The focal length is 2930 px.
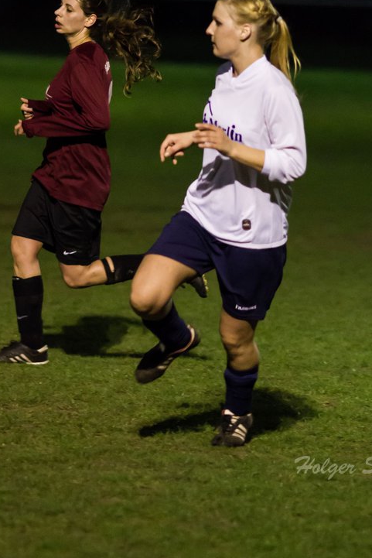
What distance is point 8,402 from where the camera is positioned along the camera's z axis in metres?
11.5

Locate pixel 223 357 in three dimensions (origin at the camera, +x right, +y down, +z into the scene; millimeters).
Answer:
(174, 363, 13472)

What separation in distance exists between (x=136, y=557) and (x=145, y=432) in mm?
2630

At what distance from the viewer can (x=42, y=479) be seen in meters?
9.52

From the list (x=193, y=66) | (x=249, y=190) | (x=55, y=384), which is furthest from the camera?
(x=193, y=66)

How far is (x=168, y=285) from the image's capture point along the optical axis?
10300mm

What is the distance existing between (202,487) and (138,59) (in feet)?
11.8

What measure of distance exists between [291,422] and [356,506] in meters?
2.04

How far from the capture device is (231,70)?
10424 millimetres

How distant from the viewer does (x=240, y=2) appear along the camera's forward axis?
33.2 feet

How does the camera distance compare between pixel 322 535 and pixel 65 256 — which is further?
pixel 65 256

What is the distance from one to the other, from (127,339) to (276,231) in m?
4.10

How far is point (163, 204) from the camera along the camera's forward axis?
24.0 meters

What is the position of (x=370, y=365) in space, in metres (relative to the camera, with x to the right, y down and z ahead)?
(0.84, 0.39, 13.27)

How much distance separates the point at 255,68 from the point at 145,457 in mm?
1403

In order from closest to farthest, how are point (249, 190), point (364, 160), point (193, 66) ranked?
point (249, 190)
point (364, 160)
point (193, 66)

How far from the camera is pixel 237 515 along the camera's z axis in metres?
8.92

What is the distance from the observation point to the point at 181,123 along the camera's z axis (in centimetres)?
3768

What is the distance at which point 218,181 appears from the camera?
10331mm

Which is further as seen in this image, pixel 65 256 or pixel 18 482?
pixel 65 256

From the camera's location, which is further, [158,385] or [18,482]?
[158,385]

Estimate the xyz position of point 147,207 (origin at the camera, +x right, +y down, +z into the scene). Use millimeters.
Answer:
(-312, -573, 23571)

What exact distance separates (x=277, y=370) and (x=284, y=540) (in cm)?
454
